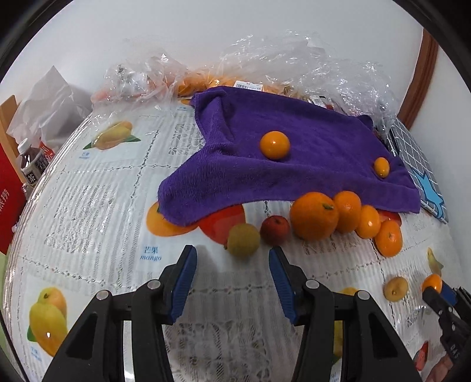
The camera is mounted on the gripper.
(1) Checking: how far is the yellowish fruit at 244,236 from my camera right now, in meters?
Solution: The depth is 0.122 meters.
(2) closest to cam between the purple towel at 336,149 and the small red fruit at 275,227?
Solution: The small red fruit is closest.
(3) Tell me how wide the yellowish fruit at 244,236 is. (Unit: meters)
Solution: roughly 0.023 meters
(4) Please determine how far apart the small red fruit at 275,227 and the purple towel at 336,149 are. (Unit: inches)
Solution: Roughly 8.3 inches.
